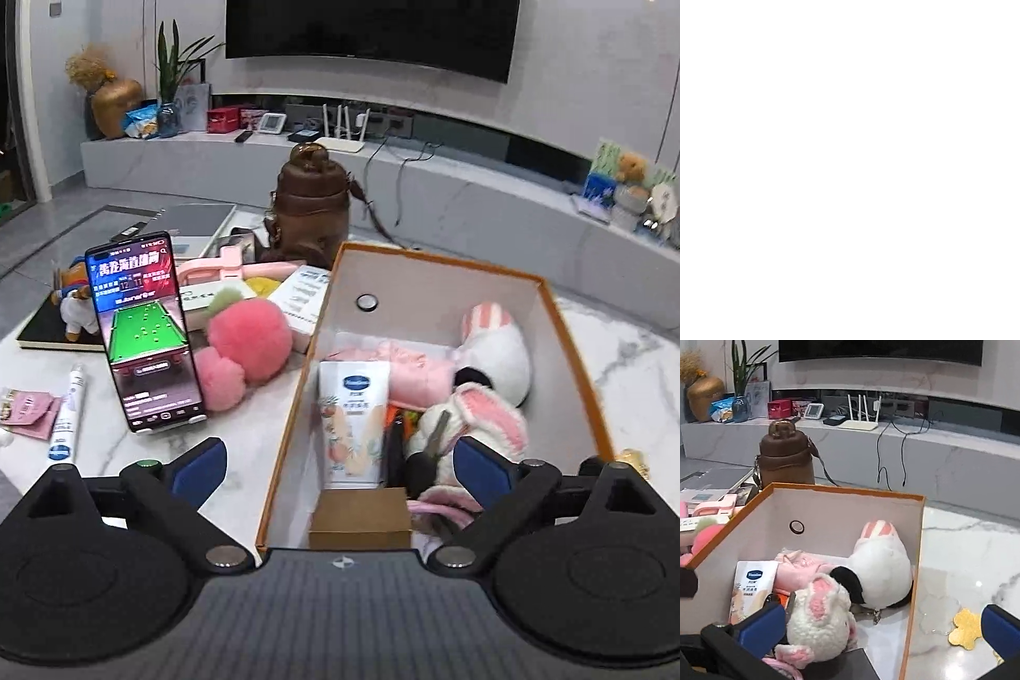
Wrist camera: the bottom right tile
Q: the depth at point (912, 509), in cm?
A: About 38.3 cm from the camera.
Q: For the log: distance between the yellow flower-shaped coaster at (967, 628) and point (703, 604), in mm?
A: Just about 298 mm.
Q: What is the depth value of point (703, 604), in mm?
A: About 284 mm from the camera.
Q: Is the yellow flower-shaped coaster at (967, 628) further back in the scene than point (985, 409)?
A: no
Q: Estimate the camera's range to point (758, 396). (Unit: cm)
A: About 199.7 cm from the camera.
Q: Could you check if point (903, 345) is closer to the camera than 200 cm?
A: yes
